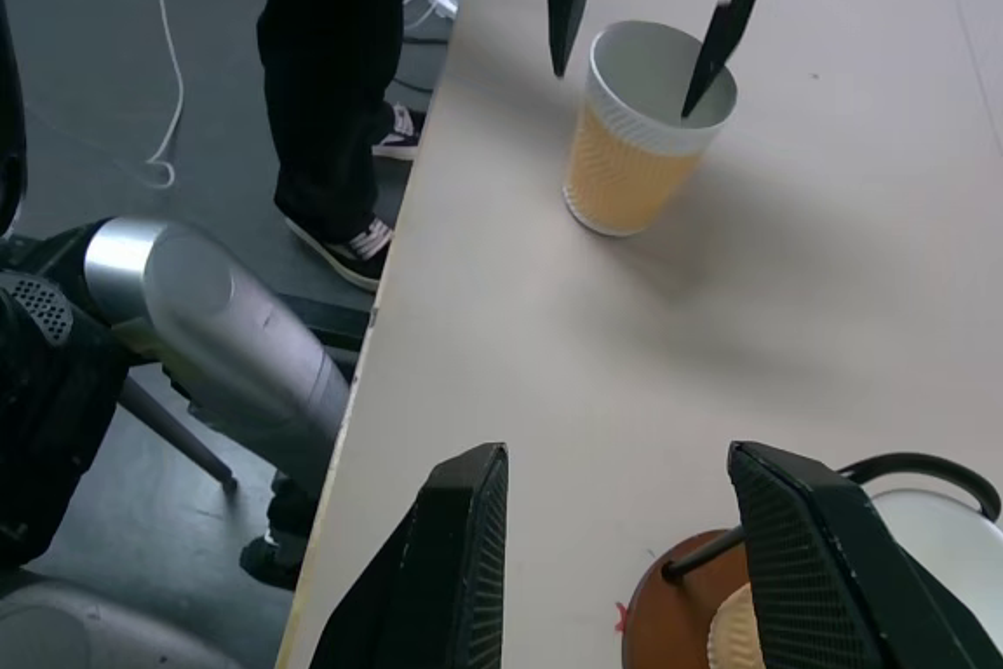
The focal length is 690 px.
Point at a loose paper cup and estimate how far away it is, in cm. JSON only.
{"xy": [643, 131], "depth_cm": 29.5}
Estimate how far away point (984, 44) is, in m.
0.546
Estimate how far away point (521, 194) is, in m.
0.369
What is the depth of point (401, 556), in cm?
7.0
